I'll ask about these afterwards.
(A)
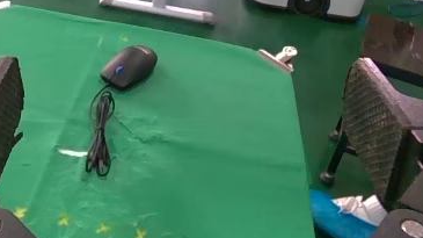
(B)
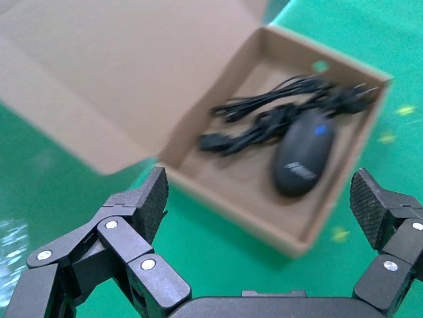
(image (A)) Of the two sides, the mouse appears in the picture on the left.
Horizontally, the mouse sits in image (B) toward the right.
